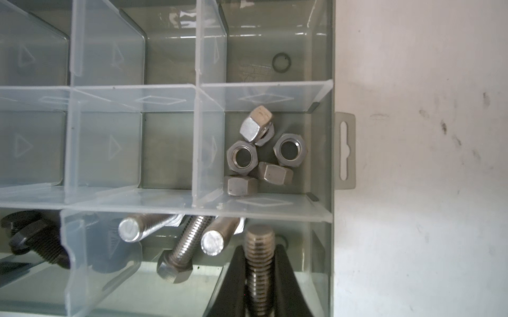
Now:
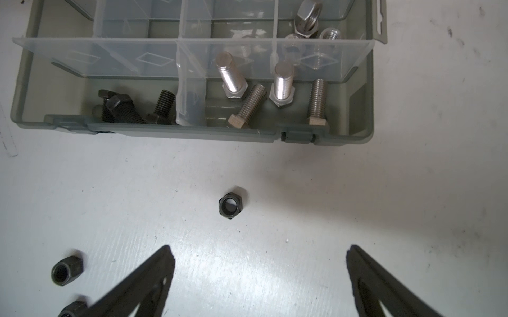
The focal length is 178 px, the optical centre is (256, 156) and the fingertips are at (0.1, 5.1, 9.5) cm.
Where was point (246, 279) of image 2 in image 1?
out of view
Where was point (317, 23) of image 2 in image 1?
[272, 128]
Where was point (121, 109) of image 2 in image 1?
[33, 241]
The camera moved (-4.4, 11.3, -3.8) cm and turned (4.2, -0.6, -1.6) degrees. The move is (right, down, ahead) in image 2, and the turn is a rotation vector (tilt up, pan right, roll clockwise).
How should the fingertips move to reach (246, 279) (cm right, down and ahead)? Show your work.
Same point in image 1: out of view, so can't triangulate
Estimated depth ≈ 16.9 cm
Right of the camera ≈ -1.0 cm
Down from the camera ≈ 10.9 cm
From the fingertips = (right, down, depth) - fingertips = (-1.0, 10.9, 16.9) - (0.1, 5.1, 9.5) = (-1.1, 5.8, 7.4) cm
Between the fingers? no
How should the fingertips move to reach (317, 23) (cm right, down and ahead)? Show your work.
Same point in image 1: (272, 128)
Lens distortion: small
With the camera's turn undone = (272, 128) rotated by (-4.2, 0.6, 1.6) degrees = (274, 142)
Shift in y = 142 - 23 = 119 px
Pixels from centre = 142 - 156 = -14 px
Depth = (focal length · move down - pixels from centre · move ahead) / shift = (178 · 11.3 - (-14) · (-3.8)) / 119 = (2011.4 - 53.2) / 119 = 1958.2 / 119 = 16.5 cm
Right of the camera ≈ 5.6 cm
Down from the camera ≈ -11.5 cm
From the fingertips = (right, down, depth) - fingertips = (5.6, -11.5, 16.5) - (0.1, 5.1, 9.5) = (5.5, -16.6, 7.0) cm
Between the fingers? no
